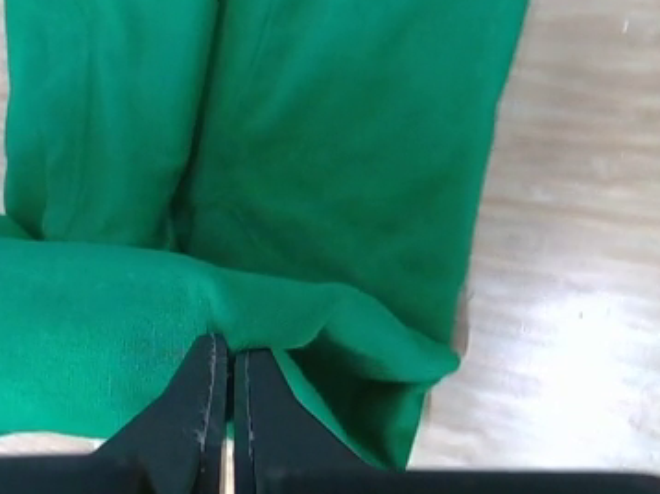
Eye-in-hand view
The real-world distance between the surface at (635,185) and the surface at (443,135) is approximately 6.1 centimetres.
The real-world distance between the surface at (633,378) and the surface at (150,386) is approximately 16.9 centimetres.
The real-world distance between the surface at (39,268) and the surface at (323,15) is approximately 13.8 centimetres.
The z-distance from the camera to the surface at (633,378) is 24.8 centimetres.
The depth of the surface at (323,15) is 25.5 centimetres.
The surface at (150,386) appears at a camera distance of 14.8 centimetres.
